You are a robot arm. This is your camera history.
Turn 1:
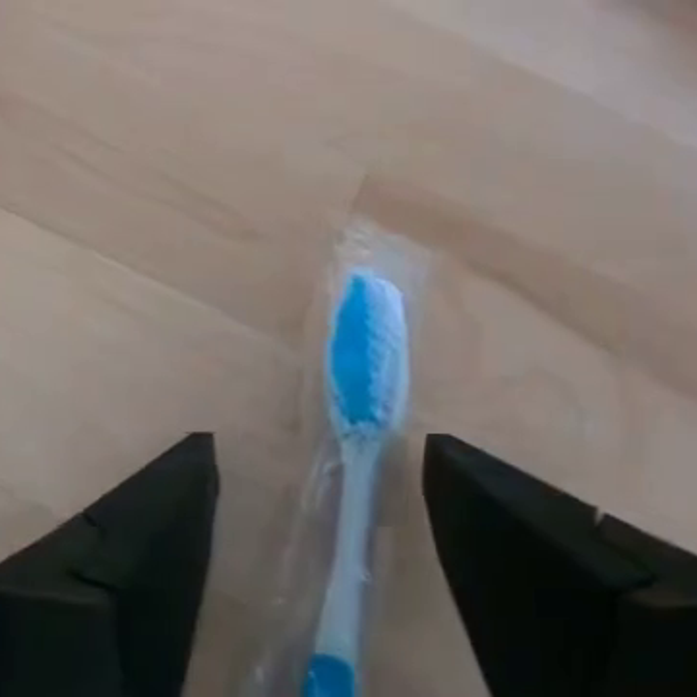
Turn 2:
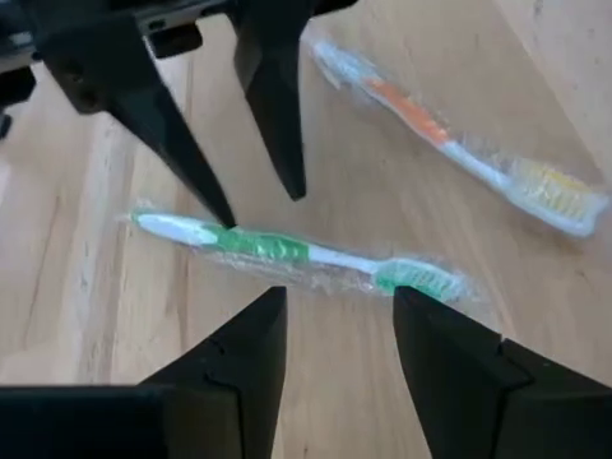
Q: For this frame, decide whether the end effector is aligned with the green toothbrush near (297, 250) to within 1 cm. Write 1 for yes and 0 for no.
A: 0
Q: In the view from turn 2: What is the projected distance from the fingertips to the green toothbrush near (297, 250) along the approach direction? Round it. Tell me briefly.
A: The green toothbrush near (297, 250): 8 cm.
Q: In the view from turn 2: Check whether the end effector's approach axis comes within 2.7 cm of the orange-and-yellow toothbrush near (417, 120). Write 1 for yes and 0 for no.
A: 0
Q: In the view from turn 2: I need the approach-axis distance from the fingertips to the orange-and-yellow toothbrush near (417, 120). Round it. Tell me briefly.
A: Looks like 10 cm.
